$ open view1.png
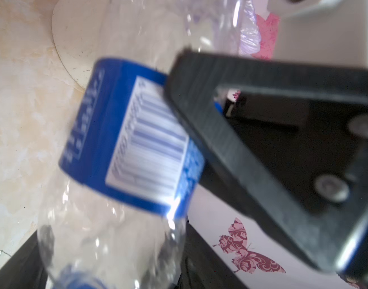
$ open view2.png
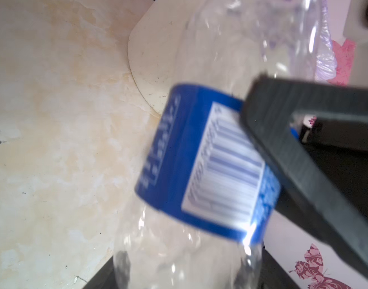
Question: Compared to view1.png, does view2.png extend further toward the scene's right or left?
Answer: left

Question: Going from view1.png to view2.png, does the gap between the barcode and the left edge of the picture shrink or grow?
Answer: grow

